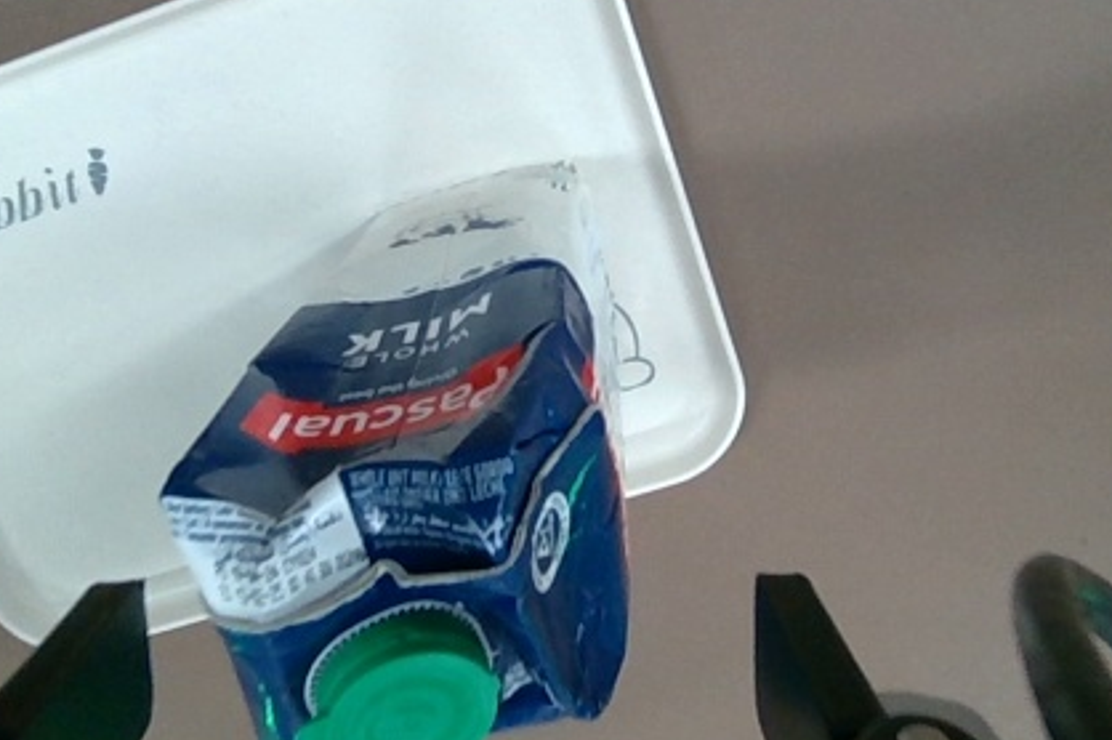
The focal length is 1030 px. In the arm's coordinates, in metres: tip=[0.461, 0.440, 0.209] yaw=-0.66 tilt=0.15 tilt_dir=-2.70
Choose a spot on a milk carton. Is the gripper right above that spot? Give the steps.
Milk carton: pixel (418, 480)
Going straight down, the gripper lands at: (452, 594)
Gap right in the image ≈ -0.003 m
Gap up in the image ≈ 0.025 m
Image right, in the arm's axes = (cos(yaw), sin(yaw)) = (cos(-0.66), sin(-0.66)) = (0.790, -0.613)
Image up, in the arm's axes = (-sin(yaw), cos(yaw)) = (0.613, 0.790)
Move = gap right × image right + gap up × image up = -0.003 × (0.790, -0.613) + 0.025 × (0.613, 0.790) = (0.013, 0.022) m
New position = tip + move = (0.461, 0.440) + (0.013, 0.022) = (0.474, 0.462) m
Distance to move = √(0.013² + 0.022²) = 0.026 m
Lined up (within 0.02 m)? 0.026 ≥ 0.02, so no
